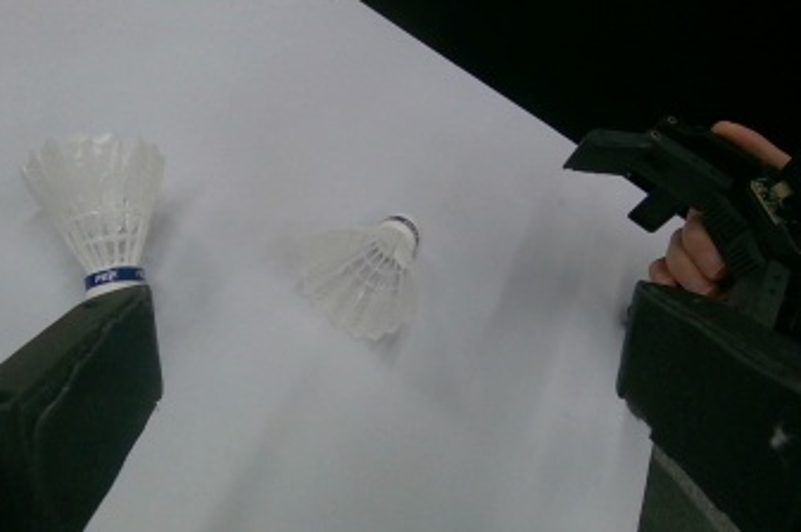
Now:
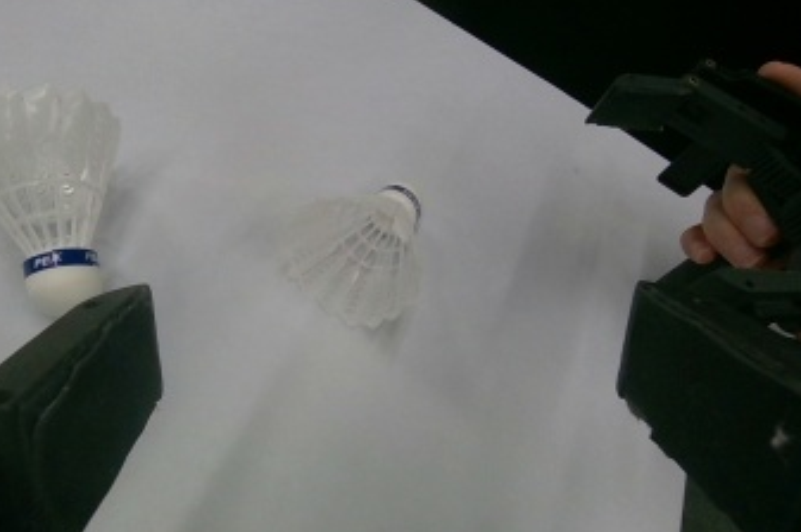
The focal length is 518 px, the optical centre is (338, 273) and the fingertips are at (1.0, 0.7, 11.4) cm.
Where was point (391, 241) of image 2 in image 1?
[393, 265]
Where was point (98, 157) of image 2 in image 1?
[147, 190]
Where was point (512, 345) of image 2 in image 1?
[497, 359]
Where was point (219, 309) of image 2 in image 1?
[243, 321]
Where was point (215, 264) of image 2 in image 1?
[240, 281]
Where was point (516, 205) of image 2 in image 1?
[506, 233]
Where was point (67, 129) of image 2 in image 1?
[125, 167]
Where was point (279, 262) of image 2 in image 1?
[295, 280]
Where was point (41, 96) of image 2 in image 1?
[105, 140]
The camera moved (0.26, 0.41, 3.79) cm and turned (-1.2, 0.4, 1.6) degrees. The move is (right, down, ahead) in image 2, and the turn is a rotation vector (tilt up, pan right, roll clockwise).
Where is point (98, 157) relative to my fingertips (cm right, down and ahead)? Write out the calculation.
Match in image 1: (147, 190)
Lens distortion: small
With the camera's turn undone = (147, 190) rotated by (1.2, -0.4, -1.6) degrees = (140, 184)
Parallax in x = 140 - 98 = 42 px
Pixels from centre = 140 - 338 = -198 px
Depth = (focal length * move right - pixels from centre * move ahead) / parallax = (518 * 0.26 - (-198) * 3.79) / 42 = (134.68 - (-750.42)) / 42 = 885.1 / 42 = 21.1 cm
Right of the camera = (x - centre x) * depth / focal length = (98 - 338) * 21.1 / 518 = -9.8 cm
Down from the camera = (y - centre y) * depth / focal length = (157 - 273) * 21.1 / 518 = -4.7 cm
From the fingertips = (right, down, depth) - fingertips = (-9.8, -4.7, 21.1) - (1.0, 0.7, 11.4) = (-10.8, -5.4, 9.7) cm
Between the fingers? no
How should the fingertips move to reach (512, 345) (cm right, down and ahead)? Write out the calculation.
Match in image 1: (497, 359)
Lens distortion: small
With the camera's turn undone = (497, 359) rotated by (1.2, -0.4, -1.6) degrees = (495, 343)
Parallax in x = 495 - 512 = -17 px
Pixels from centre = 495 - 338 = 157 px
Depth = (focal length * move right - pixels from centre * move ahead) / parallax = (518 * 0.26 - 157 * 3.79) / (-17) = (134.68 - 595.03) / (-17) = -460.35 / (-17) = 27.1 cm
Right of the camera = (x - centre x) * depth / focal length = (512 - 338) * 27.1 / 518 = 9.1 cm
Down from the camera = (y - centre y) * depth / focal length = (345 - 273) * 27.1 / 518 = 3.8 cm
From the fingertips = (right, down, depth) - fingertips = (9.1, 3.8, 27.1) - (1.0, 0.7, 11.4) = (8.1, 3.1, 15.7) cm
Between the fingers? no
